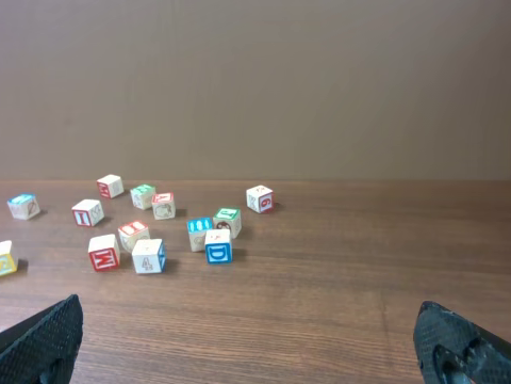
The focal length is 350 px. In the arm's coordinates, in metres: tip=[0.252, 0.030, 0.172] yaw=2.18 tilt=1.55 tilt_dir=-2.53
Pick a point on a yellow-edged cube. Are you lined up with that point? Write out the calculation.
Yellow-edged cube: pixel (0, 262)
Going straight down, the gripper lands: below the picture
Error right in the picture ≈ -0.317 m
Error up in the picture ≈ 0.267 m
Picture right, in the arm's axes = (cos(yaw), sin(yaw)) = (cos(2.18), sin(2.18)) = (-0.572, 0.820)
Picture up, in the arm's axes = (-sin(yaw), cos(yaw)) = (-0.820, -0.572)
Move = error right × picture right + error up × picture up = -0.317 × (-0.572, 0.820) + 0.267 × (-0.820, -0.572) = (-0.038, -0.413) m
New position = tip + move = (0.252, 0.030) + (-0.038, -0.413) = (0.214, -0.383) m
Distance to move = √((-0.038)² + (-0.413)²) = 0.415 m
Lined up (within 0.02 m)? 0.415 ≥ 0.02, so no
